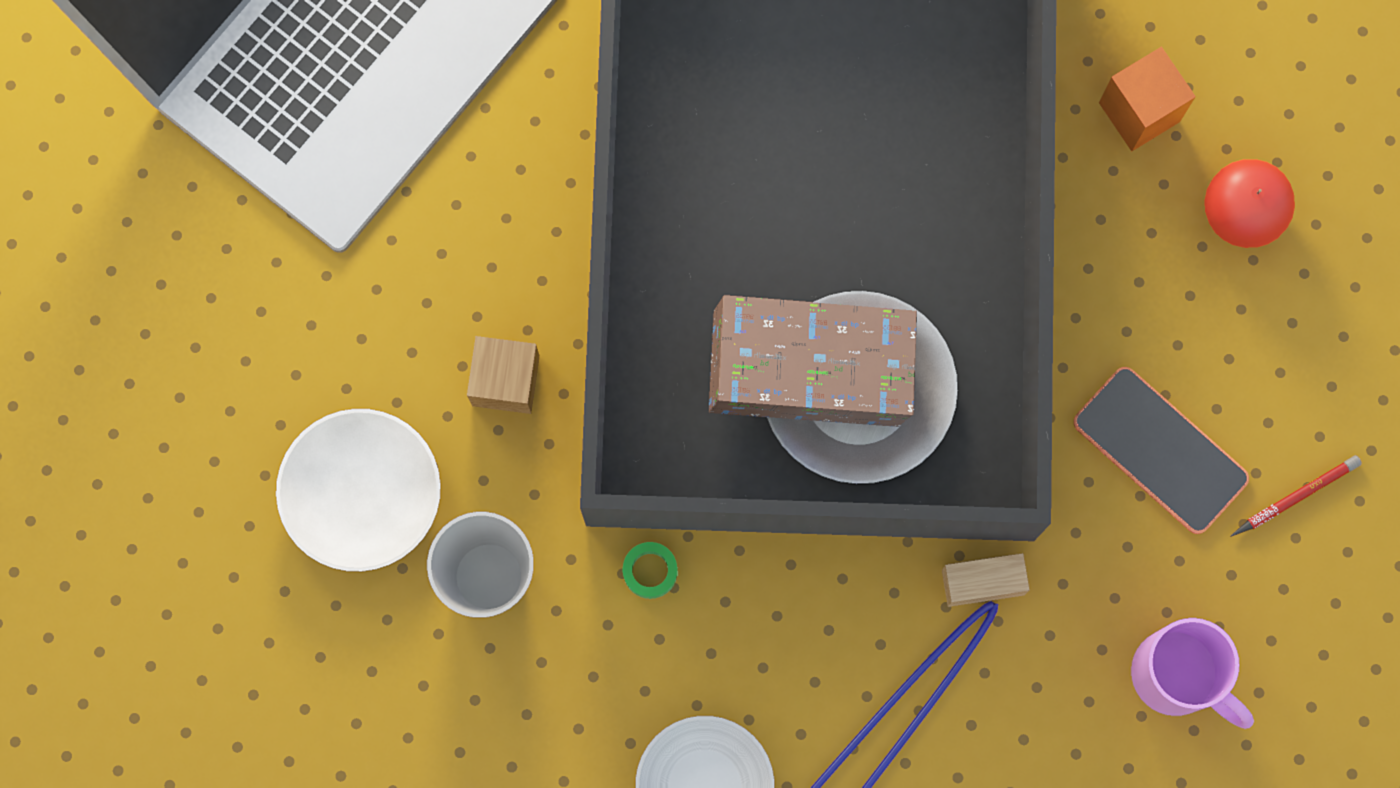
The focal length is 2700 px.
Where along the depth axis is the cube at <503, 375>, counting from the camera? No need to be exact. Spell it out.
Two hundred thirty-eight centimetres.
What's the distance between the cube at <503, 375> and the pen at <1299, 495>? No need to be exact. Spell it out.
Seventy-two centimetres.
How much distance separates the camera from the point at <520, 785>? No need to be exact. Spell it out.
Two hundred thirty-seven centimetres.
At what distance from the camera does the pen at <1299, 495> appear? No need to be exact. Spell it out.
Two hundred forty-one centimetres.
